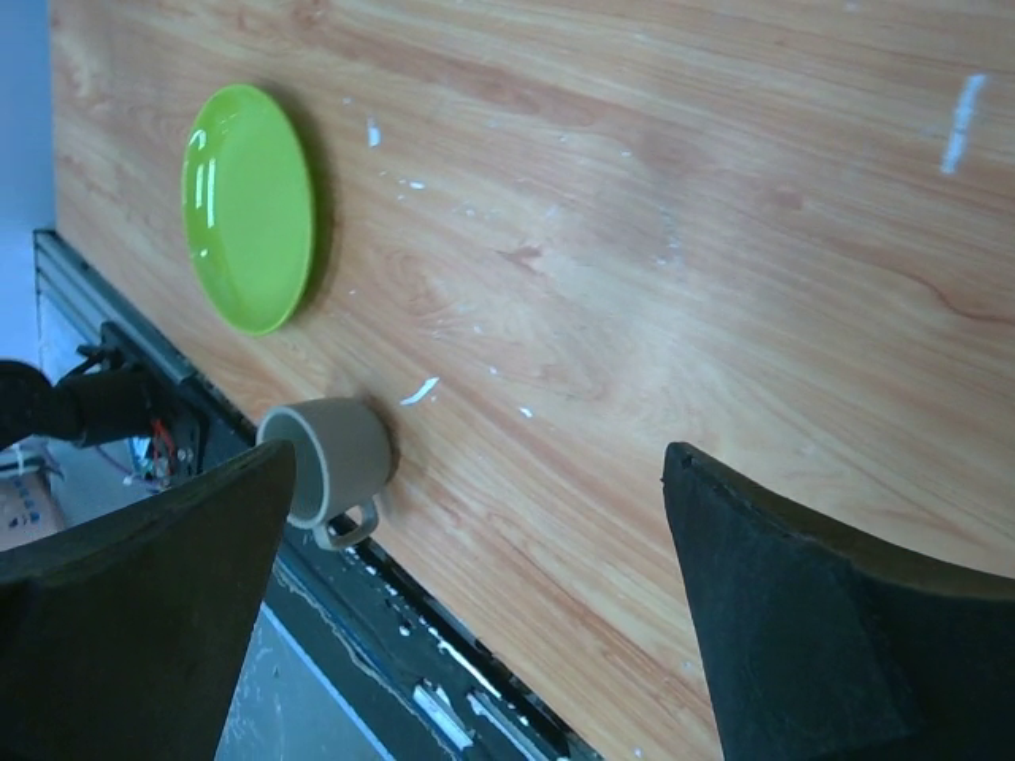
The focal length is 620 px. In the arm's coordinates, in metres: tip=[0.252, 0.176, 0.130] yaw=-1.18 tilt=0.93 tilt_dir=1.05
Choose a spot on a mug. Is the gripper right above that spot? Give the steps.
Mug: at (340, 439)
Going straight down, the gripper lands at: (677, 386)
Error right in the image ≈ -0.165 m
Error up in the image ≈ -0.044 m
Image right, in the arm's axes = (cos(yaw), sin(yaw)) = (cos(-1.18), sin(-1.18)) = (0.381, -0.925)
Image up, in the arm's axes = (-sin(yaw), cos(yaw)) = (0.925, 0.381)
Move = error right × image right + error up × image up = -0.165 × (0.381, -0.925) + (-0.044) × (0.925, 0.381) = (-0.104, 0.136) m
New position = tip + move = (0.252, 0.176) + (-0.104, 0.136) = (0.148, 0.312) m
Distance to move = √((-0.104)² + 0.136²) = 0.171 m
Lined up (within 0.02 m)? 0.171 ≥ 0.02, so no
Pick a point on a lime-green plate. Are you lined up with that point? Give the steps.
Lime-green plate: at (248, 194)
Going straight down, the gripper lands at: (677, 386)
Error right in the image ≈ -0.290 m
Error up in the image ≈ 0.090 m
Image right, in the arm's axes = (cos(yaw), sin(yaw)) = (cos(-1.18), sin(-1.18)) = (0.381, -0.925)
Image up, in the arm's axes = (-sin(yaw), cos(yaw)) = (0.925, 0.381)
Move = error right × image right + error up × image up = -0.290 × (0.381, -0.925) + 0.090 × (0.925, 0.381) = (-0.027, 0.303) m
New position = tip + move = (0.252, 0.176) + (-0.027, 0.303) = (0.225, 0.479) m
Distance to move = √((-0.027)² + 0.303²) = 0.304 m
Lined up (within 0.02 m)? 0.304 ≥ 0.02, so no
